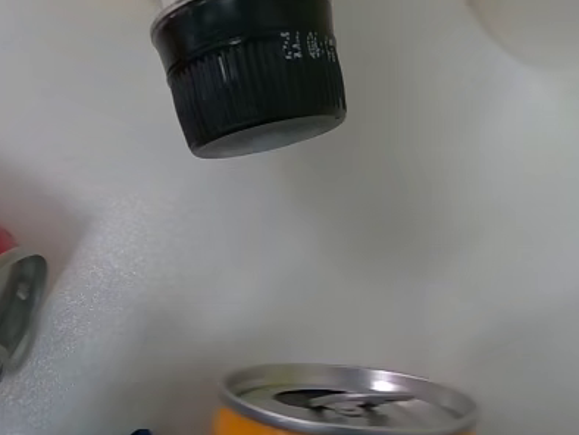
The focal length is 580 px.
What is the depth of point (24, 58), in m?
0.13
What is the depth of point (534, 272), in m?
0.15
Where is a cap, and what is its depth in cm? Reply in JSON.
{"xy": [252, 68], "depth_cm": 9.3}
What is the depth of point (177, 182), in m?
0.14
